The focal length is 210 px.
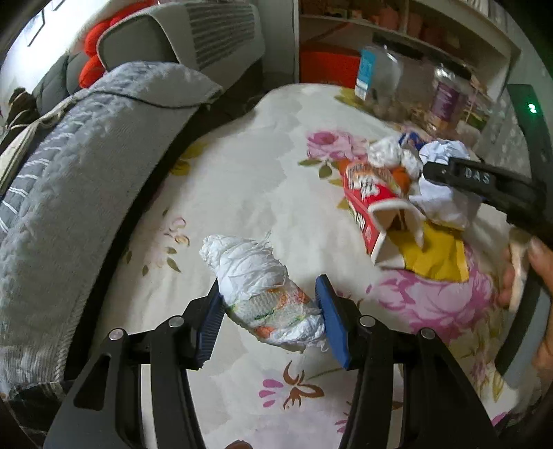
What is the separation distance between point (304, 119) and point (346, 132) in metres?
0.070

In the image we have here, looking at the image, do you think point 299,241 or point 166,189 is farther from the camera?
point 166,189

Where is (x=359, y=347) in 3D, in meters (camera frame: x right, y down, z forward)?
(0.032, 0.043, 0.064)

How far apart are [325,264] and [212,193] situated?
14.1 cm

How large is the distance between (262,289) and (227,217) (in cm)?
12.9

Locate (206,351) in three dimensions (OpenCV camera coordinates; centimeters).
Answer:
(-2.6, 4.8, 7.1)

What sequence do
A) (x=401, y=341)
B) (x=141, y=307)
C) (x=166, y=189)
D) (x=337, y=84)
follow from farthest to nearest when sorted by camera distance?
(x=337, y=84) → (x=166, y=189) → (x=141, y=307) → (x=401, y=341)

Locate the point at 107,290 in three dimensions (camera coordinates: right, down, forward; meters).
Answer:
(-0.175, 0.066, 0.168)

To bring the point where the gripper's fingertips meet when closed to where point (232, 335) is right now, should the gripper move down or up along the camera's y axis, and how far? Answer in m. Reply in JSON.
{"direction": "down", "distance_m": 0.049}

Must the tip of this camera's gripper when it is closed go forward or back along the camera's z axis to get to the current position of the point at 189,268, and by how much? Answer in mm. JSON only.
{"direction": "forward", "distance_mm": 50}

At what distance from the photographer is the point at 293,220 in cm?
20.4

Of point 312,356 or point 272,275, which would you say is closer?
point 272,275

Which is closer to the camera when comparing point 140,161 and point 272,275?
point 272,275

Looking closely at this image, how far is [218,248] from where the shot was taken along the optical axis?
0.107m

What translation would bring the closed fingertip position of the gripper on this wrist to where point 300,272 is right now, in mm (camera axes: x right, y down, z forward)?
(24, 2, 45)

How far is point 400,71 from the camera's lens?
221 mm

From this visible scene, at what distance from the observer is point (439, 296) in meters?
0.150

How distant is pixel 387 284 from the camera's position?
0.536 feet

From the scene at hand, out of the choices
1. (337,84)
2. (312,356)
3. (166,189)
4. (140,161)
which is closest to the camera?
(312,356)

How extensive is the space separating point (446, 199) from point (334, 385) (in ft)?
0.576

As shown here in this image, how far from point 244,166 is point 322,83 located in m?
0.716

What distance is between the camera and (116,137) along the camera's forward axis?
0.590 feet

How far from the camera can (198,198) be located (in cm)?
22.7

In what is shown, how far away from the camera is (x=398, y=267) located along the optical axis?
0.169m

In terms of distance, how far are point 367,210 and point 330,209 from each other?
0.072 meters

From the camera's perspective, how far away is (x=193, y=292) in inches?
6.64

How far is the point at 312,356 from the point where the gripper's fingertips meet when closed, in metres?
0.068
